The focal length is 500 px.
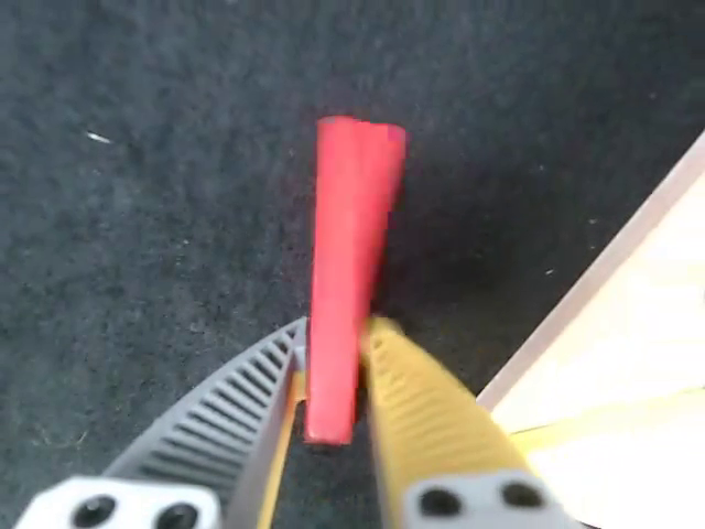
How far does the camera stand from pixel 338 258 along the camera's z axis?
110 mm

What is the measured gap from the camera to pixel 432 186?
12.1 cm

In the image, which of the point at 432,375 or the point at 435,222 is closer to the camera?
the point at 432,375

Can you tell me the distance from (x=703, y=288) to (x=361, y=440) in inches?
3.97

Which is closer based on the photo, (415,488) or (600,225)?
(415,488)

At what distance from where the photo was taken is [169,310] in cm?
13.1

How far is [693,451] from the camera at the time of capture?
0.15 m

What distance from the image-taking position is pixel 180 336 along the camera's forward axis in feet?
0.44

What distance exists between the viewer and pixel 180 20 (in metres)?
0.10

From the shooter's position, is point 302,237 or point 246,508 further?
point 302,237

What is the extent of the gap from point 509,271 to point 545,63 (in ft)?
0.17

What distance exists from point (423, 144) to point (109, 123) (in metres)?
0.07

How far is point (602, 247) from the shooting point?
129 millimetres

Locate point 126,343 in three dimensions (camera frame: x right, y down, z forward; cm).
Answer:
(-5.8, 2.3, 13.6)

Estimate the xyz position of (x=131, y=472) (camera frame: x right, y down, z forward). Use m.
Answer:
(-0.033, 0.034, 0.080)

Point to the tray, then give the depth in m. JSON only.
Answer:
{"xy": [595, 298], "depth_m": 0.130}

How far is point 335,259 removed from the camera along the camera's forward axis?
0.11 metres

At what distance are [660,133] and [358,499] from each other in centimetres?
13.7
